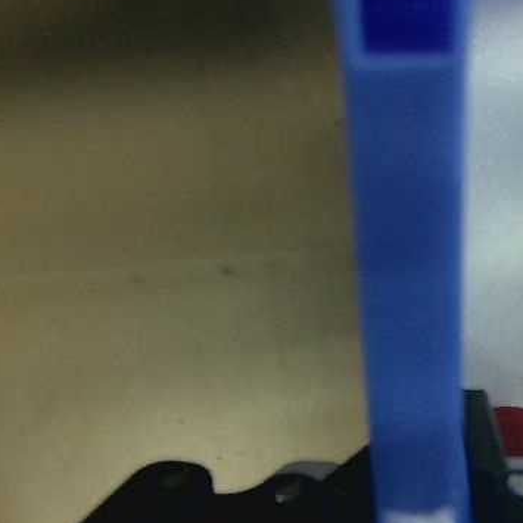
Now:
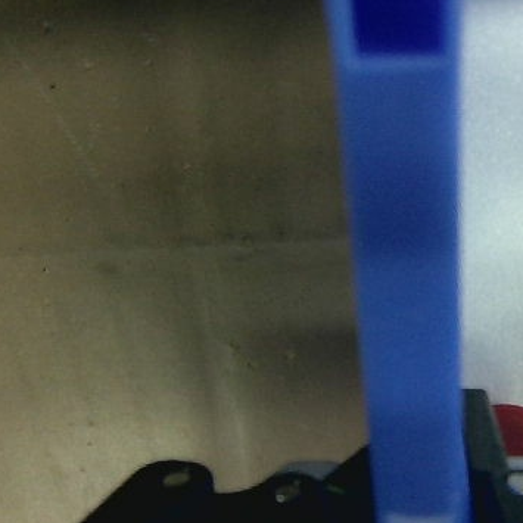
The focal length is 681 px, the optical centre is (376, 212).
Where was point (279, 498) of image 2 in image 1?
on the gripper
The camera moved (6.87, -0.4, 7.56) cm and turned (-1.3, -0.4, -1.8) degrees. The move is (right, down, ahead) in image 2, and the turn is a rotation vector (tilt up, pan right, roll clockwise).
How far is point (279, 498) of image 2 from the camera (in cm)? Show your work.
Match in image 1: it moves with the camera, so can't triangulate
Estimated depth ≈ 10.8 cm
